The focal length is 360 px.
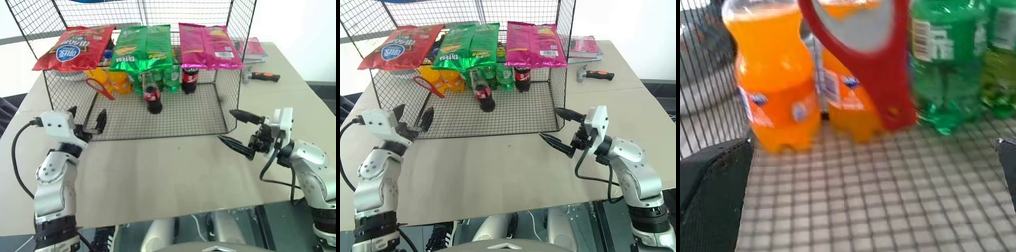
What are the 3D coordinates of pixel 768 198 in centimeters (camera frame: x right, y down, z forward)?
(-6.1, 5.5, 27.1)

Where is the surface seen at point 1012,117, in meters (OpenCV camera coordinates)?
(0.157, -0.008, 0.341)

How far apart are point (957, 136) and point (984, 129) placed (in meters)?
0.027

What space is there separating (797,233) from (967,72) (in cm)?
18.9

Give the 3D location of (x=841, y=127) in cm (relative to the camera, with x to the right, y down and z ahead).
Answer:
(-0.6, 0.2, 34.0)

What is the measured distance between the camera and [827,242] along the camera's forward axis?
0.754 ft

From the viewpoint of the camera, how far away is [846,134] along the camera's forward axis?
0.342m

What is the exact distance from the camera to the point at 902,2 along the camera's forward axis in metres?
0.263

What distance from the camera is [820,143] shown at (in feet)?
1.081

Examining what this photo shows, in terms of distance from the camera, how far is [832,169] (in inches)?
11.62

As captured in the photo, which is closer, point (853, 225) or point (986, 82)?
point (853, 225)

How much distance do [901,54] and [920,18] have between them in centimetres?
3.4

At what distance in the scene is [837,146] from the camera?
12.80 inches

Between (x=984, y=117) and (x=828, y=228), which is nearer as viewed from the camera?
(x=828, y=228)

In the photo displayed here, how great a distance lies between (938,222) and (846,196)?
0.070 metres

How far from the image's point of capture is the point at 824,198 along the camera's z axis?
26.7 cm

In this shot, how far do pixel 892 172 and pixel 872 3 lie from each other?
132 millimetres

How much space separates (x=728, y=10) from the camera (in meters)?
0.254

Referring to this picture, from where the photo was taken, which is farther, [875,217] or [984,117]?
[984,117]

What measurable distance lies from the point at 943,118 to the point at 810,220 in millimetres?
160

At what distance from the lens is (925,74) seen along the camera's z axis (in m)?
0.313
